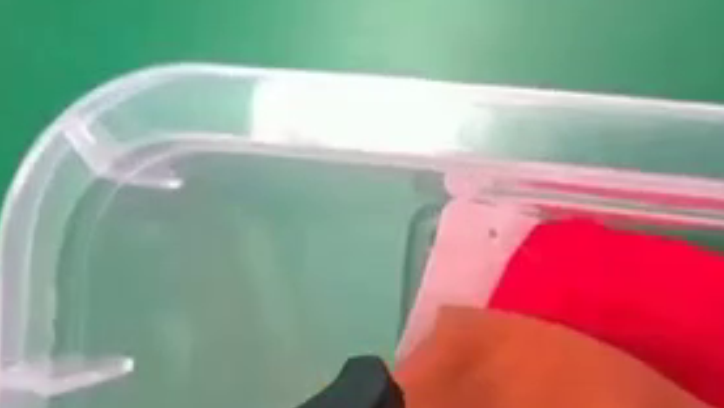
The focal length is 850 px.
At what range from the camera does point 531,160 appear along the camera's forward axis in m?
0.137

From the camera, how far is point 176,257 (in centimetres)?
31.2

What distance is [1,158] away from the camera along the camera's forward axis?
33.0 cm

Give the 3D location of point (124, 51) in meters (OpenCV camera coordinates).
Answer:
(-0.079, -0.052, 0.314)

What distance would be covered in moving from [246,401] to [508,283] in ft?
0.379

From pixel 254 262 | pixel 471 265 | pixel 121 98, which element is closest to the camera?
pixel 121 98

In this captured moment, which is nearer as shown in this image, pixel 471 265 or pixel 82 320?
pixel 82 320

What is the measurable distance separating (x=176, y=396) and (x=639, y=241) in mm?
176

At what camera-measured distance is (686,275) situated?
22.0 cm

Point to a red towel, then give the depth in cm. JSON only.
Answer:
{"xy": [696, 309], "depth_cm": 21.6}

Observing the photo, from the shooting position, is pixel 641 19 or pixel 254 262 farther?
pixel 254 262

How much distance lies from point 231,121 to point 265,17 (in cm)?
15.8

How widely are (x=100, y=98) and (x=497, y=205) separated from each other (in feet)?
0.434

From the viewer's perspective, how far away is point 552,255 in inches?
9.30

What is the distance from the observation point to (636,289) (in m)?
0.222

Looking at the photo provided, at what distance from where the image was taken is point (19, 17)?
0.326m

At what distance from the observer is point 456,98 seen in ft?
0.459

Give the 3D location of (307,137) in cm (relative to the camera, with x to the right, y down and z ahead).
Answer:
(-0.8, -1.1, 14.6)
